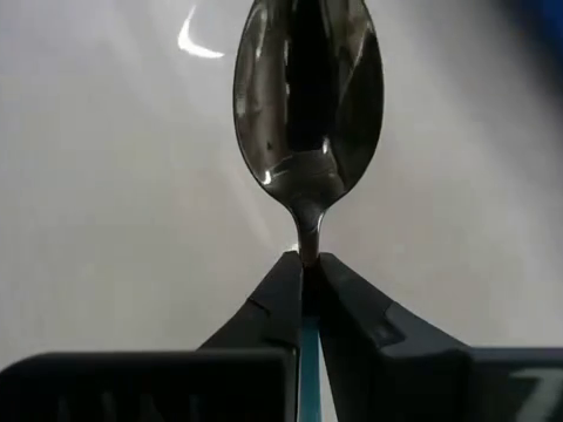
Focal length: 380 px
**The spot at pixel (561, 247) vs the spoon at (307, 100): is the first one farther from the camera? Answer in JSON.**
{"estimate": true}

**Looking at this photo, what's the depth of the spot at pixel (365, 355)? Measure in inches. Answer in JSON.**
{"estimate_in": 2.6}

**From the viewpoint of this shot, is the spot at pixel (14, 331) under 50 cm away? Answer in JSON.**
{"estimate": true}

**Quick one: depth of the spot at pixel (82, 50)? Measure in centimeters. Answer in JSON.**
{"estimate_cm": 21.4}

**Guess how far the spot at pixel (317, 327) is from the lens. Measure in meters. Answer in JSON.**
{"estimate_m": 0.097}

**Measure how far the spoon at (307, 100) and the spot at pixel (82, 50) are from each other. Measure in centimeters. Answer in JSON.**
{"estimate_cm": 17.5}

